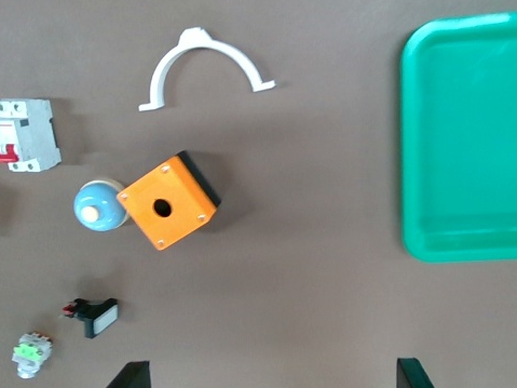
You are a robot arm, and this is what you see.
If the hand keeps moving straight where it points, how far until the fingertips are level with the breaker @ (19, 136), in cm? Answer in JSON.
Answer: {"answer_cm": 29.0}
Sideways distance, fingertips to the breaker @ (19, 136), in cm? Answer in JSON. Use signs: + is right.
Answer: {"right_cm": -28.4}
